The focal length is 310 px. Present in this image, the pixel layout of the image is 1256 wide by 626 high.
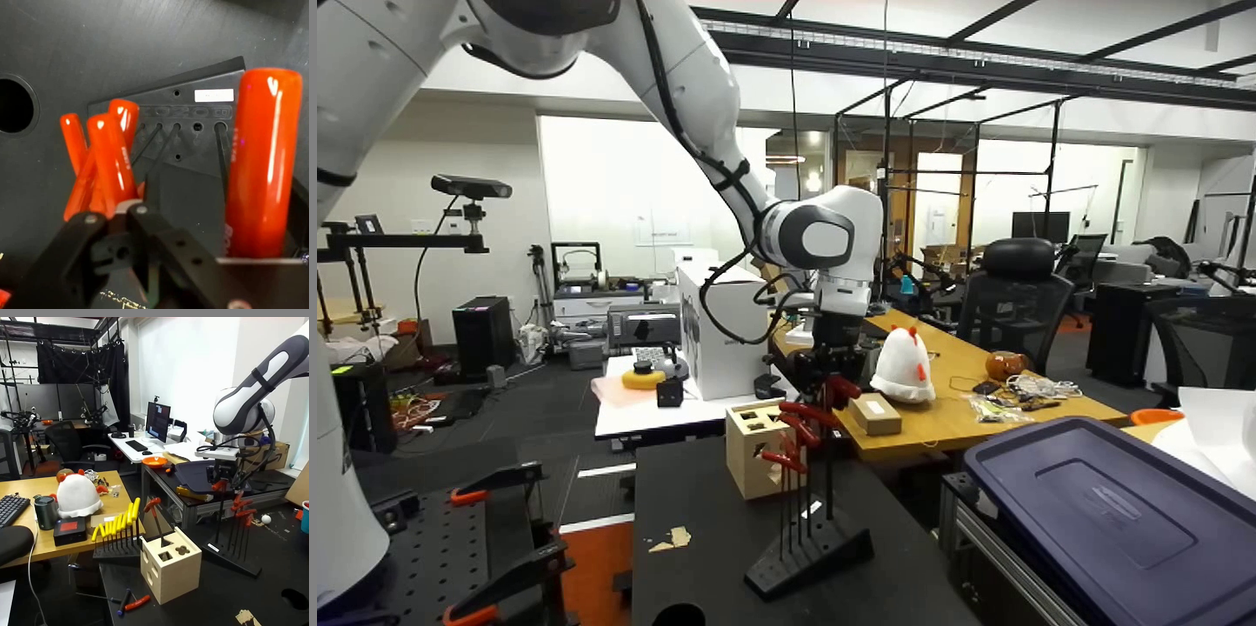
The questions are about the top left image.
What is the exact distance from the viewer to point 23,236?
1.571ft

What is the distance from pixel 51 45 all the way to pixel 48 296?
0.368 m

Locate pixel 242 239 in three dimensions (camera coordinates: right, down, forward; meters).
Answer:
(0.036, 0.035, 0.128)

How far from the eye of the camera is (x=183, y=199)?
0.423 metres

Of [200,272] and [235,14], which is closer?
[200,272]

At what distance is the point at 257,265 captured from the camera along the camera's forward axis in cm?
9.4

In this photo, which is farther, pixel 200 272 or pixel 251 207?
pixel 251 207

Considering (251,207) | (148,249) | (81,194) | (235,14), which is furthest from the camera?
(235,14)

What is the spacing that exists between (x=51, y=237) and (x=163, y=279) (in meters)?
0.410

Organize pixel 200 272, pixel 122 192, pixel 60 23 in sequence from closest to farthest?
pixel 200 272 < pixel 122 192 < pixel 60 23

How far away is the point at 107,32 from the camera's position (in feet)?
1.239

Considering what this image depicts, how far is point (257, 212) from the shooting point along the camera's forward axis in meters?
0.123

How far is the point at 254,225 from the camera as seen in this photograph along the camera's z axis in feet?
0.408

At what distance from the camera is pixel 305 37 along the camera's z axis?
1.160 feet

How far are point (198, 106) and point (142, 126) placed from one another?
70 millimetres

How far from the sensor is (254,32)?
14.11 inches

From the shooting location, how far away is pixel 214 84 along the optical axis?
1.120ft

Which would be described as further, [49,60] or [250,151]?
[49,60]

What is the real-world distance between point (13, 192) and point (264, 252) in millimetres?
417

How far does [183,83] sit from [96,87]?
115mm

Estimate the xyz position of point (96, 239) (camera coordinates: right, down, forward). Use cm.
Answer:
(-2.0, 2.9, 10.7)

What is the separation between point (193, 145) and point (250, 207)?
245 millimetres

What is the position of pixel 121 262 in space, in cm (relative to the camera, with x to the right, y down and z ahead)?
(-1.2, 4.0, 11.8)
